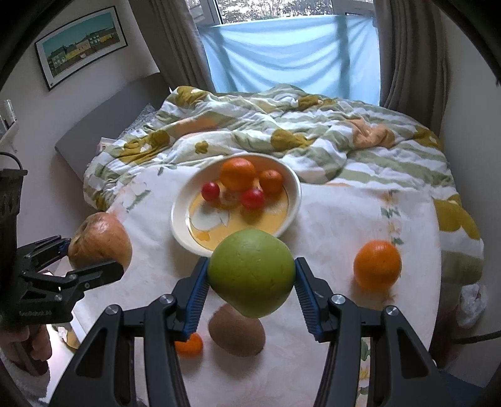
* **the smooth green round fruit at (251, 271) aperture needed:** 49 millimeters
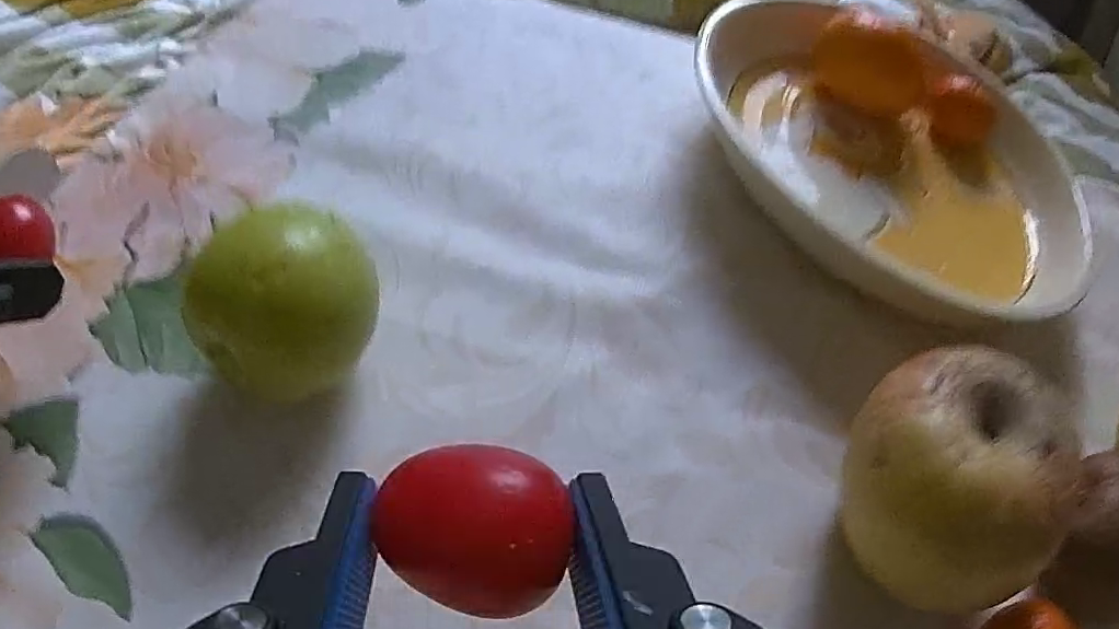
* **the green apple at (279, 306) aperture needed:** 51 millimeters
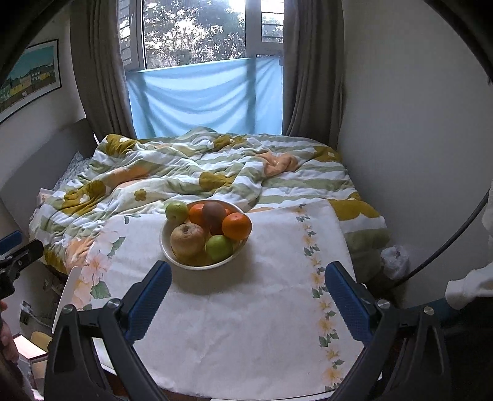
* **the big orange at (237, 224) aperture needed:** 58 millimeters
